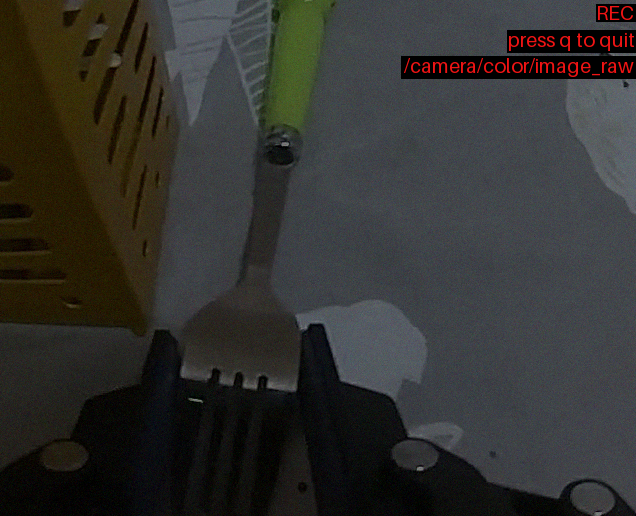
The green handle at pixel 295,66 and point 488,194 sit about 6.9 cm from each other.
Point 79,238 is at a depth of 10.9 cm.
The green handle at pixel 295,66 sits 17.3 cm from the camera.
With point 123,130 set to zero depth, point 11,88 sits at -3.8 cm.
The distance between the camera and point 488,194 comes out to 15.4 cm.
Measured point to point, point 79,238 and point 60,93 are 3.4 cm apart.
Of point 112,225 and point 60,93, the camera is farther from point 112,225.
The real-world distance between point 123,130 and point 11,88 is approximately 3.8 cm.
